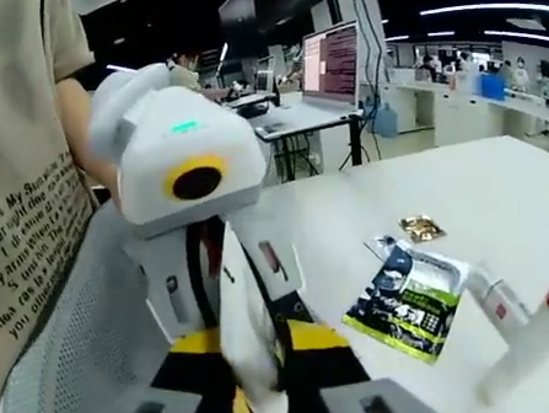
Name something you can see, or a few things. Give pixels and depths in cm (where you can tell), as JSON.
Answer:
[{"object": "tube", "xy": [495, 296]}, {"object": "sachet", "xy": [412, 296], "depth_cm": 25.4}, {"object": "pouch", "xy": [245, 332], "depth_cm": 8.7}, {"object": "bench", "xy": [461, 199], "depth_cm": 40.9}, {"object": "bottle", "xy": [541, 328]}]

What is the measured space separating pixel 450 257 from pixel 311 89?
26.57 inches

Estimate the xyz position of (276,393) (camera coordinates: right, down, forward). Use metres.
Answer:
(0.002, 0.079, 0.088)

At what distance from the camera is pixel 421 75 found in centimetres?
304.5

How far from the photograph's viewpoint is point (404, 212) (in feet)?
1.360

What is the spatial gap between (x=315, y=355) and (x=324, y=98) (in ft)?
2.425

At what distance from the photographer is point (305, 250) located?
377 millimetres

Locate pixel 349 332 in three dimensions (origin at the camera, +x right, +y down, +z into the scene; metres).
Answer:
(0.079, 0.130, 0.238)

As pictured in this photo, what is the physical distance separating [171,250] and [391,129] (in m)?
3.618

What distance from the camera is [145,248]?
0.130 m

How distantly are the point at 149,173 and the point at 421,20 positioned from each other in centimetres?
582.5

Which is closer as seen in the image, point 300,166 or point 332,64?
point 332,64

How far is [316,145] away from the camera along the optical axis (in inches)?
83.83

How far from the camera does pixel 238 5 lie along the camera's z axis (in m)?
1.162

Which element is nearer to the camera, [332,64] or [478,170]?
[478,170]

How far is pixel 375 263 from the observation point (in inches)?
12.70

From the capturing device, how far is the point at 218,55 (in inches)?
159.43

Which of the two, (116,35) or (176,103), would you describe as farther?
(116,35)
